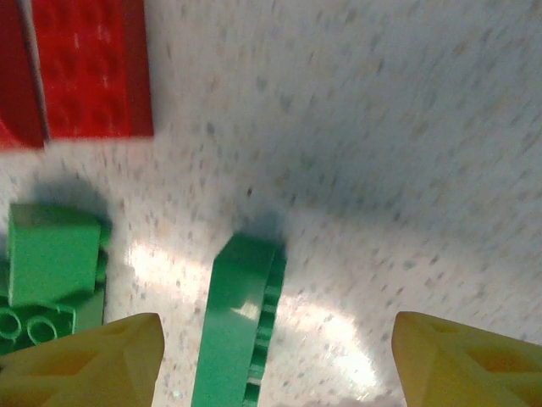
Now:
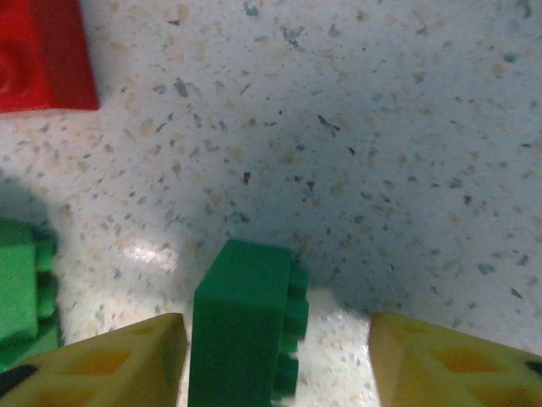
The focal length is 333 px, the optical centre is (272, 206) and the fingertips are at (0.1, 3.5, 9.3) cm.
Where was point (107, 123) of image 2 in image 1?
[158, 148]
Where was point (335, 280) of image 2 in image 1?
[306, 267]
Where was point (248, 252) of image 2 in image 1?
[245, 245]
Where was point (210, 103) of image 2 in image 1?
[229, 139]
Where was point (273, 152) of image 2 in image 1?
[269, 175]
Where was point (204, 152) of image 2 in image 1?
[222, 172]
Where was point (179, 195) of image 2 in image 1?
[202, 200]
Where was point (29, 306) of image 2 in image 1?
[91, 271]
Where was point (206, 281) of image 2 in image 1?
[214, 266]
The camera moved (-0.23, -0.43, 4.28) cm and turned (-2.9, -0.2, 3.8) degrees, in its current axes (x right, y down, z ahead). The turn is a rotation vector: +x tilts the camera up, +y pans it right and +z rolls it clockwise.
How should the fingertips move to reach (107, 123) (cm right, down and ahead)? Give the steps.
Same point in image 1: (158, 148)
Lens distortion: small
With the camera's turn undone = (158, 148) rotated by (2.9, 0.2, -3.8) degrees = (154, 138)
Parallax in x = 154 - 107 = 47 px
Pixels from centre = 154 - 272 = -118 px
Depth = (focal length * move right - pixels from centre * move ahead) / parallax = (333 * (-0.23) - (-118) * 4.28) / 47 = (-76.59 - (-505.04)) / 47 = 428.45 / 47 = 9.1 cm
Right of the camera = (x - centre x) * depth / focal length = (107 - 272) * 9.1 / 333 = -4.5 cm
Down from the camera = (y - centre y) * depth / focal length = (123 - 206) * 9.1 / 333 = -2.3 cm
Offset = (right, down, depth) - fingertips = (-4.5, -2.3, 9.1) - (0.1, 3.5, 9.3) = (-4.6, -5.8, -0.2) cm
Is that point where the fingertips would close? no
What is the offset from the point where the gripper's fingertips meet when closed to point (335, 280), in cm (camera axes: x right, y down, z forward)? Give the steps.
Same point in image 1: (306, 267)
Lens distortion: small
With the camera's turn undone = (306, 267) rotated by (2.9, 0.2, -3.8) degrees = (310, 247)
Parallax in y = 247 - 280 = -33 px
Pixels from centre = 247 - 206 = 41 px
Depth = (focal length * move down - pixels from centre * move ahead) / parallax = (333 * (-0.43) - 41 * 4.28) / (-33) = (-143.19 - 175.48) / (-33) = -318.67 / (-33) = 9.7 cm
Right of the camera = (x - centre x) * depth / focal length = (335 - 272) * 9.7 / 333 = 1.8 cm
Down from the camera = (y - centre y) * depth / focal length = (280 - 206) * 9.7 / 333 = 2.2 cm
Offset = (right, down, depth) - fingertips = (1.8, 2.2, 9.7) - (0.1, 3.5, 9.3) = (1.7, -1.3, 0.4) cm
Is that point where the fingertips would close? maybe
